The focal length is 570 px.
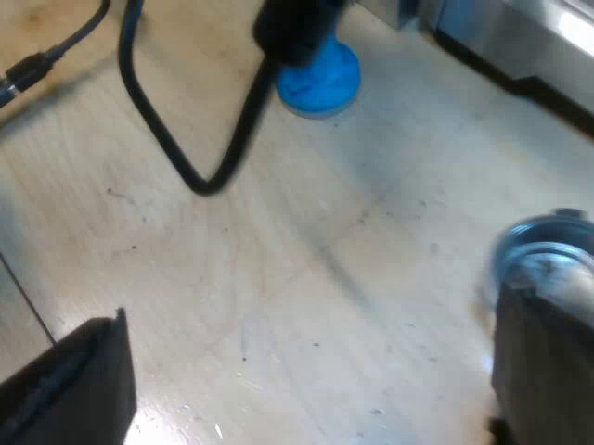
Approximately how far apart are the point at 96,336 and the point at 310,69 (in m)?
0.250

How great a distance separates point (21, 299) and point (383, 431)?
0.196 metres

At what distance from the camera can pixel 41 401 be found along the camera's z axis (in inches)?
2.94

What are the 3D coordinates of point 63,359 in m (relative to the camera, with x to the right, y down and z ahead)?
(-0.036, 0.019, 0.085)

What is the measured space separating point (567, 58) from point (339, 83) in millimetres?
117

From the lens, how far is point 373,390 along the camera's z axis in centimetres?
26.0

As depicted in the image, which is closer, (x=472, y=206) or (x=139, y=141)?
(x=472, y=206)

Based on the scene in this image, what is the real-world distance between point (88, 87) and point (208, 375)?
203 millimetres

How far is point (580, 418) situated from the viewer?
82mm

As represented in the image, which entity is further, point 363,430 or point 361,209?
point 361,209

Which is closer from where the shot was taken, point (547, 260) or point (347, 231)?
point (547, 260)

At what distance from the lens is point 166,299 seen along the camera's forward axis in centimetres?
29.1

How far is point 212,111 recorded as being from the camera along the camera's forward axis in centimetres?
34.0

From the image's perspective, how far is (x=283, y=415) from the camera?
25.9cm

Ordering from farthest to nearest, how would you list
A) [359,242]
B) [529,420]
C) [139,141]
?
[139,141] → [359,242] → [529,420]

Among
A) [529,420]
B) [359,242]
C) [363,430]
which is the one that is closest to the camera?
[529,420]

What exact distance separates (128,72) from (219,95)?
0.212 ft

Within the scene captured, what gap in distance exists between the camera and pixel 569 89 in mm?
282

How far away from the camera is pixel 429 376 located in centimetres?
26.0

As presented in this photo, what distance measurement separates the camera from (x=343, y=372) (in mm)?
265

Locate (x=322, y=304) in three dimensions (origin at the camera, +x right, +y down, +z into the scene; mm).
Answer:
(9, 36, 280)

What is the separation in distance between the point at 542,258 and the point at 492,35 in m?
0.123

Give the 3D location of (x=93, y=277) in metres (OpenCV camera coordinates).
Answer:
(-0.112, 0.024, 0.301)
